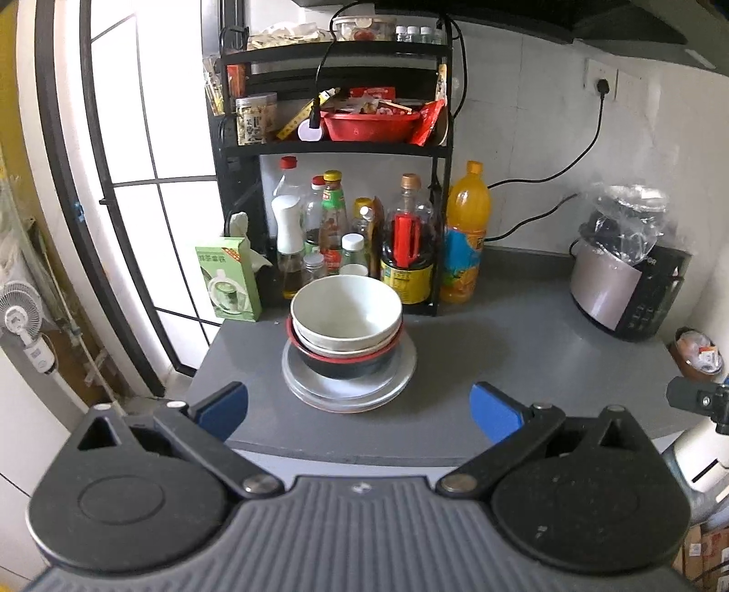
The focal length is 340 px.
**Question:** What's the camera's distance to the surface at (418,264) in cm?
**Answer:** Roughly 62.5 cm.

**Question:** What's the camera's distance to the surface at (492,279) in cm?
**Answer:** Roughly 78.6 cm.

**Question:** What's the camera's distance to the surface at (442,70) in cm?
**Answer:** Roughly 47.9 cm.

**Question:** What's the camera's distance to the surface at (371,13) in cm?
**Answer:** Roughly 45.9 cm.

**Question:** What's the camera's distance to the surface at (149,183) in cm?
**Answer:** Roughly 83.7 cm.

